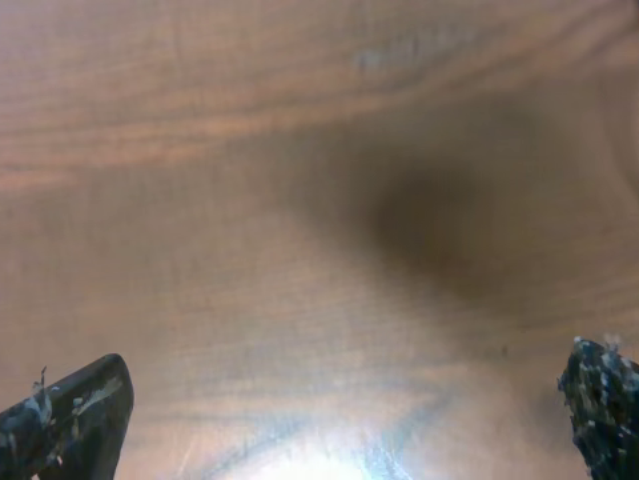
- camera-to-spot at pixel (40,151) minus camera-to-spot at pixel (457,307)?
- approximately 7.0 centimeters
- Roughly how far is the spot at pixel (406,323) from the spot at pixel (510,243) in the actual scene?
- approximately 7.8 centimeters
- Please tell me the depth of the spot at pixel (207,400) as seen from the camera.
- approximately 26.0 centimeters
